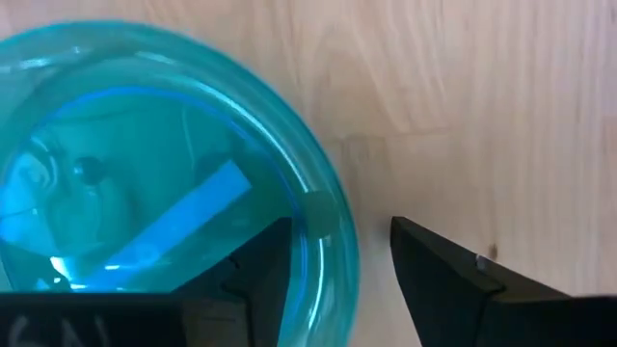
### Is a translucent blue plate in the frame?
Yes.

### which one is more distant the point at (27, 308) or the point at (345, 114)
The point at (345, 114).

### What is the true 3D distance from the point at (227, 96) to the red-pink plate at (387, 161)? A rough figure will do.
Not found.

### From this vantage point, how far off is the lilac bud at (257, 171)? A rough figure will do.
Can't see any lilac bud.

